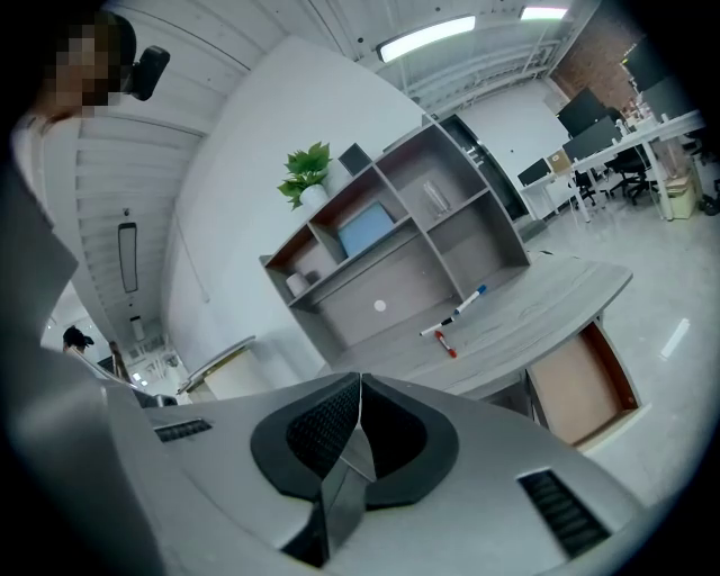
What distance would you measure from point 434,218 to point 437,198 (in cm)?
8.4

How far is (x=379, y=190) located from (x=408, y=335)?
55.6 centimetres

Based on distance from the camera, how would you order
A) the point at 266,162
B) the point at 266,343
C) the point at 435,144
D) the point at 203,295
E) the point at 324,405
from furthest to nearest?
the point at 203,295, the point at 266,343, the point at 266,162, the point at 435,144, the point at 324,405

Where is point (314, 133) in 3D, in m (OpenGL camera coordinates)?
(-0.213, 0.726, -0.623)

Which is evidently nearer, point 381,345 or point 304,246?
point 381,345

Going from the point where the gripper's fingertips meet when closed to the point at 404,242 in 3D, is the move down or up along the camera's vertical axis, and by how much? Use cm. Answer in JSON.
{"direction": "up", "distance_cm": 22.3}

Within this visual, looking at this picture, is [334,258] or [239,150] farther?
[239,150]

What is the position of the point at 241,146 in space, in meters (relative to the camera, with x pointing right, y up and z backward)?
(-0.760, 0.904, -0.769)

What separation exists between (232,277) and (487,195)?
56.49 inches

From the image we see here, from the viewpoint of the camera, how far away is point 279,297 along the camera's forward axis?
2.963ft

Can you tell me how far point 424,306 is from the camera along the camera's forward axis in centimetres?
66.8

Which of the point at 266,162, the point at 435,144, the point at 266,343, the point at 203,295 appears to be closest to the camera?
the point at 435,144

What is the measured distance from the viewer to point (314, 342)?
0.724 m

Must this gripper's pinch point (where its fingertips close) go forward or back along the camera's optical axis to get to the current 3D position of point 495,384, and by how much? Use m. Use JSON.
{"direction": "forward", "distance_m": 0.103}

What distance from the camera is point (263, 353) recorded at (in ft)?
3.566

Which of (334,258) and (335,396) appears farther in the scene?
(334,258)

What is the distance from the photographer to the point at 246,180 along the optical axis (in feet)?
2.640

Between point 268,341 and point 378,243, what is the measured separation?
95.9cm

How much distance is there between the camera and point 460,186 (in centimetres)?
51.3

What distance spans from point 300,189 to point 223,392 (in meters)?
0.977

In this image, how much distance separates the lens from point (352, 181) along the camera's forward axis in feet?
1.679

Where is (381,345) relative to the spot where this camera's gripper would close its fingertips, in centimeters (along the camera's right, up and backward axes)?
(9.1, -16.8, -51.0)

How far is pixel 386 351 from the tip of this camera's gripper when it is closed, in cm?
48.5

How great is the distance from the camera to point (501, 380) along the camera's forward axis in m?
0.206

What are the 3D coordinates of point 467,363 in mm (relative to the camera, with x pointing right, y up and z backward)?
(211, -150, -283)

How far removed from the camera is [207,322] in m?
1.311

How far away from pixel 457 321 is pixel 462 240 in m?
0.316
